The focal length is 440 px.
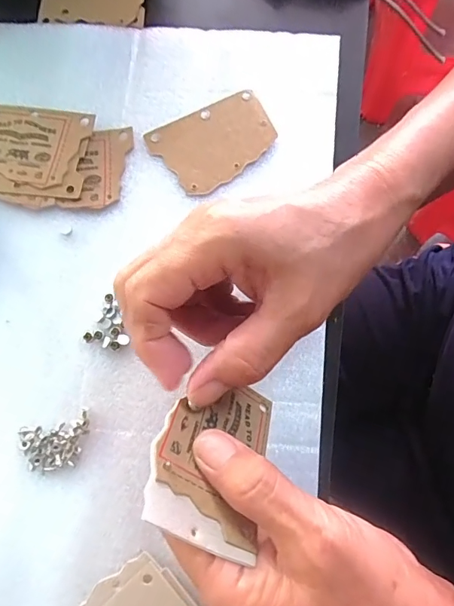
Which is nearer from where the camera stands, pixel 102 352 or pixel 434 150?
pixel 434 150

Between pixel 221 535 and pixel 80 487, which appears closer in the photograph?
pixel 221 535

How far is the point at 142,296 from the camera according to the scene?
179 mm

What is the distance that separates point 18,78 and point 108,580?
32.7 cm

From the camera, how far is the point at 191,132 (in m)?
0.295

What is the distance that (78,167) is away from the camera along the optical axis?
298 millimetres

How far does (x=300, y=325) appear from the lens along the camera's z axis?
0.182 m

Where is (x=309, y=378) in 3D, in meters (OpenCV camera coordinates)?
(0.048, 0.044, 0.248)

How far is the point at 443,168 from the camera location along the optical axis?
0.208 meters

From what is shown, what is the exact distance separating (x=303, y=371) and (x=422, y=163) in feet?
0.407

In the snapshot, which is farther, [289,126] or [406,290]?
[406,290]

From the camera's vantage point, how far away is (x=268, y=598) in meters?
0.159

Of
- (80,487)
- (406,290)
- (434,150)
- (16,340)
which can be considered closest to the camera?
(434,150)

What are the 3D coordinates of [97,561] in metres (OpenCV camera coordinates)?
(-0.070, 0.141, 0.238)

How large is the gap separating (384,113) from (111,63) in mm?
956

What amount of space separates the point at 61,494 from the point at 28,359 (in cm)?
8.2

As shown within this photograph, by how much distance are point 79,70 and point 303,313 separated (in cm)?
25.3

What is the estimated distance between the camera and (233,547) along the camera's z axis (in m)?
0.170

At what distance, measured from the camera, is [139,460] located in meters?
0.249

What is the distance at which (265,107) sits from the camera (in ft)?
0.961

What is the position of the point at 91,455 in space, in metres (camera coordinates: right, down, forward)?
(-0.077, 0.088, 0.253)

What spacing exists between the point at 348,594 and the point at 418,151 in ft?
0.622

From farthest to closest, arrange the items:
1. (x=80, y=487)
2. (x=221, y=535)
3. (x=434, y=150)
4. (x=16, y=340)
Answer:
(x=16, y=340) > (x=80, y=487) > (x=434, y=150) > (x=221, y=535)
